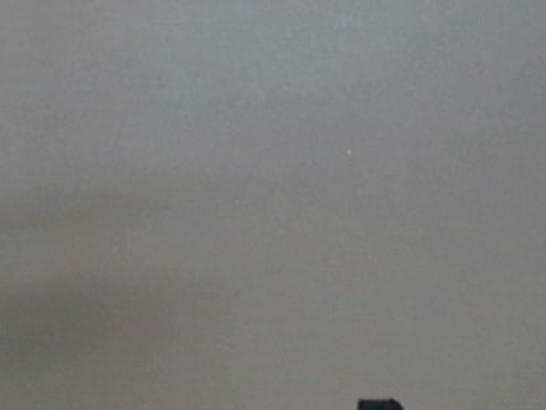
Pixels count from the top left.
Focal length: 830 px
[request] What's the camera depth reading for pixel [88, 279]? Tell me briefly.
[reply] 62.2 centimetres.
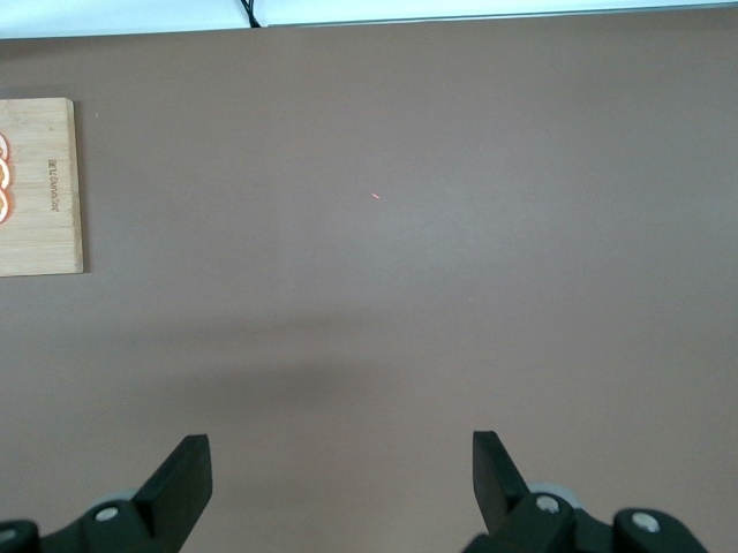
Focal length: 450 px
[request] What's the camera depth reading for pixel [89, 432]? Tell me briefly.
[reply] 63.0 centimetres.
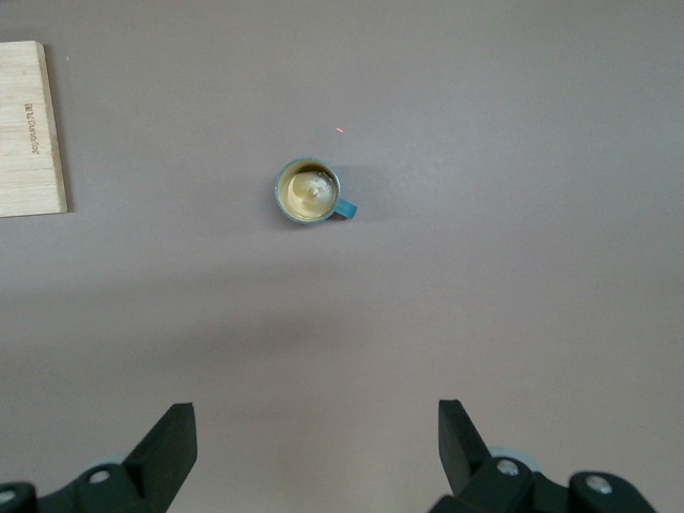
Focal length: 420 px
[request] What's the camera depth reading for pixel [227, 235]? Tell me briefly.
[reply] 62.0 centimetres.
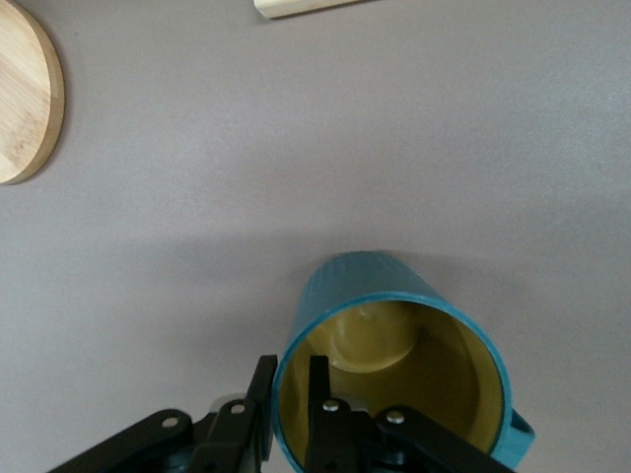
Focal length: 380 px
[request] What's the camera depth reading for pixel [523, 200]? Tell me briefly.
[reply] 20.2 centimetres.
